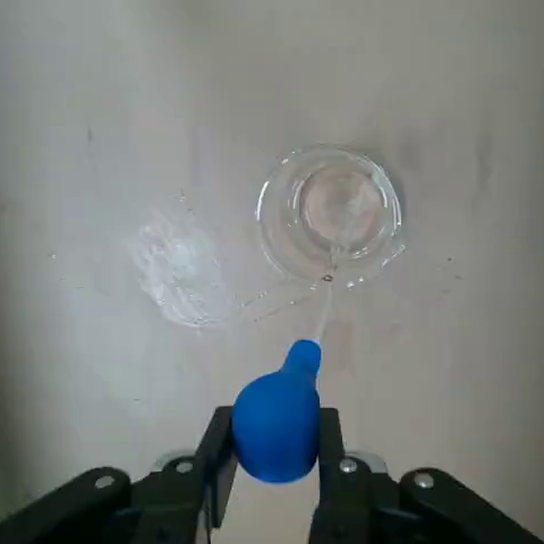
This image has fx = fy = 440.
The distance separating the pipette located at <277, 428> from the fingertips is 2.4 centimetres.
